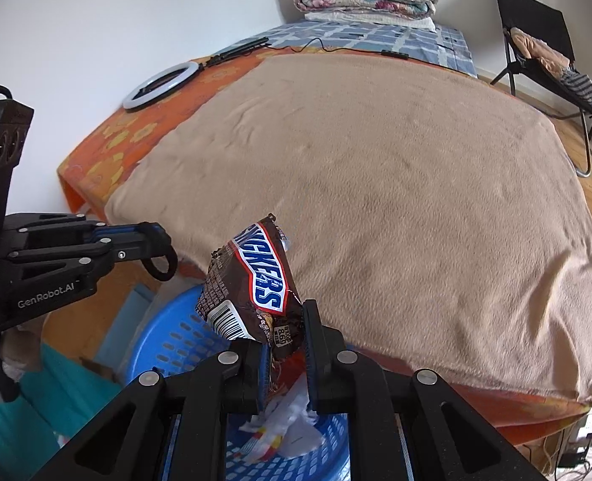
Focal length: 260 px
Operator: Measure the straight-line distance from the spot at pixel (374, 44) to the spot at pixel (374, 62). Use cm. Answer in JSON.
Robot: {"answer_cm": 34.4}
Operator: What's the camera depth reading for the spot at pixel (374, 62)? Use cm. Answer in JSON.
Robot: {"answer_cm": 41.1}
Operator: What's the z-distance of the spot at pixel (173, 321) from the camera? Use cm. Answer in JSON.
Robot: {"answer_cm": 26.4}
